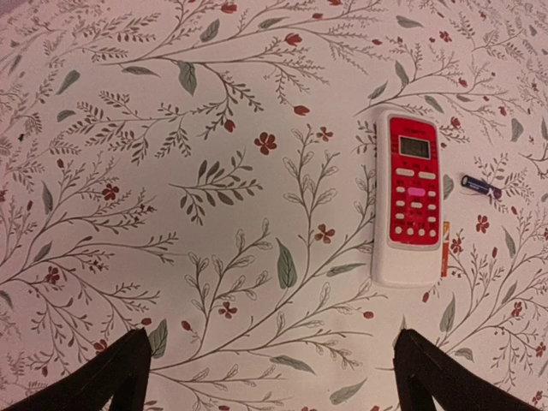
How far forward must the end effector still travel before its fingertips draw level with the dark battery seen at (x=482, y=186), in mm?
130 mm
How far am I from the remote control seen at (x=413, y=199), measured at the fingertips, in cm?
15.3 cm
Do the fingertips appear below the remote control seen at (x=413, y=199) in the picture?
yes
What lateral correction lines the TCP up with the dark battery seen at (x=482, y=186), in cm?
17.9 cm right
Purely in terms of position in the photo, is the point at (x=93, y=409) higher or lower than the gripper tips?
lower
